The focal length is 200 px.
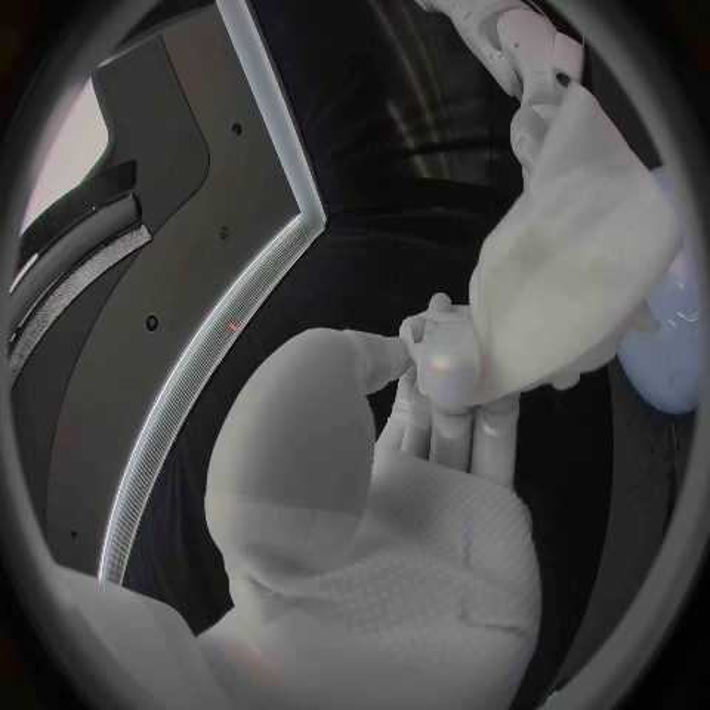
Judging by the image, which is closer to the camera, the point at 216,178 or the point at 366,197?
the point at 216,178

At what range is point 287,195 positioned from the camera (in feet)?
3.948

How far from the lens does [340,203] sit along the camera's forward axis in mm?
1386

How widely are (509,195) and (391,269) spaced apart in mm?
755

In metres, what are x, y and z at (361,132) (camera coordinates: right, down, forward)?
(0.030, -1.114, 0.948)

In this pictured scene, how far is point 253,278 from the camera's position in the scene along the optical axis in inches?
46.77

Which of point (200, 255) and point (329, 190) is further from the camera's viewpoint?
point (329, 190)

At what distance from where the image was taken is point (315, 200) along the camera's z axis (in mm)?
1393

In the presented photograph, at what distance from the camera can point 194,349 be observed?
97.5cm

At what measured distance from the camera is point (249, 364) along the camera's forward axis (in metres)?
1.024

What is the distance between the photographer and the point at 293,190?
122.5 centimetres

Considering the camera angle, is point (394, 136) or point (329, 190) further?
point (329, 190)

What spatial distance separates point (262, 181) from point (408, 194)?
0.948m

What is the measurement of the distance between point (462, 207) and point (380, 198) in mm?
537

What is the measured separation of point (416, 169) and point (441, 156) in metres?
0.169

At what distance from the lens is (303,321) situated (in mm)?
1036

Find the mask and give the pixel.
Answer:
(568,252)

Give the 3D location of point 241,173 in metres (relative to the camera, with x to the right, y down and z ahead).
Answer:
(-0.701, -0.895, 0.912)
